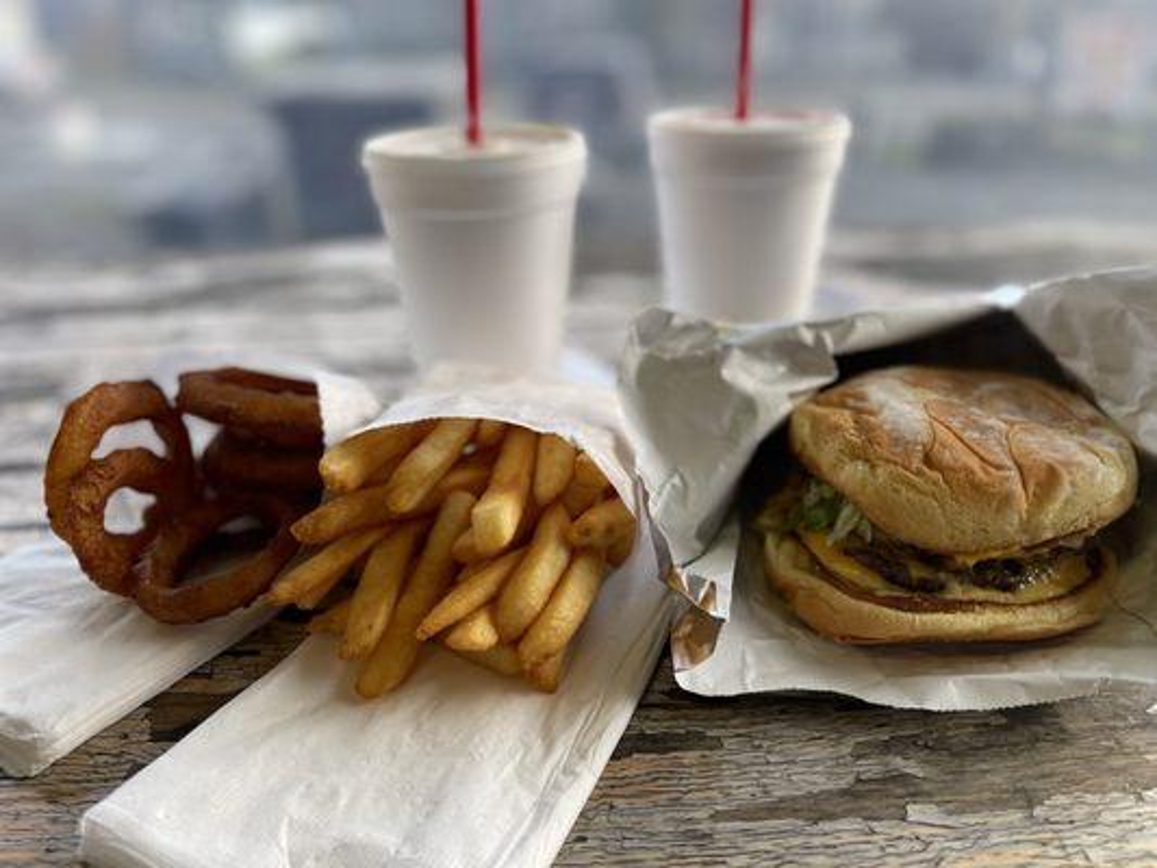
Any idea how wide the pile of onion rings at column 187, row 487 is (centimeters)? 9.8 centimeters
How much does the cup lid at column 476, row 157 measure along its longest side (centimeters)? Somewhere around 8.9 centimeters.
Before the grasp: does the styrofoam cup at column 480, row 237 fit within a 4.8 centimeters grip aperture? No.
